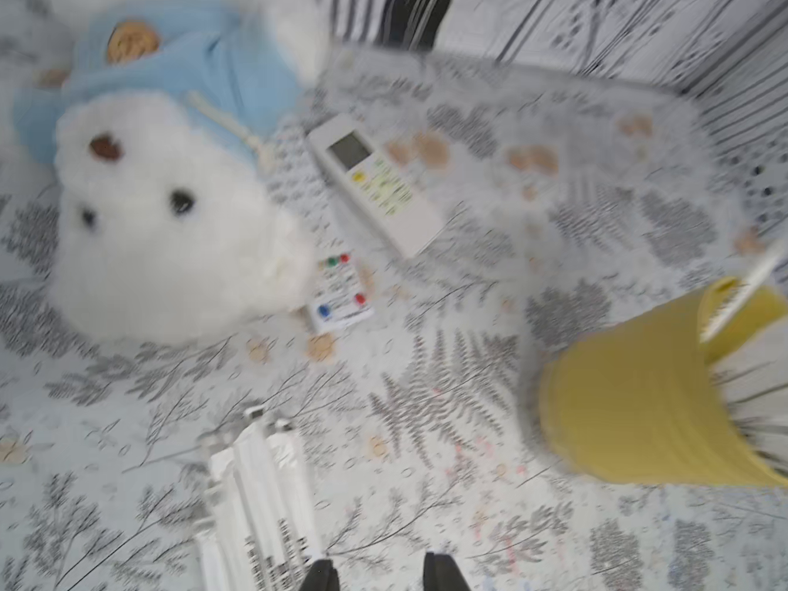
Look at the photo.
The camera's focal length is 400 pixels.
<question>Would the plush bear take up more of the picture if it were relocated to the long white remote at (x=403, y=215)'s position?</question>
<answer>No.</answer>
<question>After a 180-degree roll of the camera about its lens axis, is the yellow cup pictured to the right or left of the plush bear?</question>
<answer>Left.</answer>
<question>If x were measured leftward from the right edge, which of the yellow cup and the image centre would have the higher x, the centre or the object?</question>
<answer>The centre.</answer>
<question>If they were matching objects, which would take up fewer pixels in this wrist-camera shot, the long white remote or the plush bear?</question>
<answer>The long white remote.</answer>
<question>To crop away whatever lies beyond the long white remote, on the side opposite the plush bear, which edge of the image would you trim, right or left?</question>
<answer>Right.</answer>
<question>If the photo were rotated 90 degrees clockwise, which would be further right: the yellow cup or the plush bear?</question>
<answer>The plush bear.</answer>
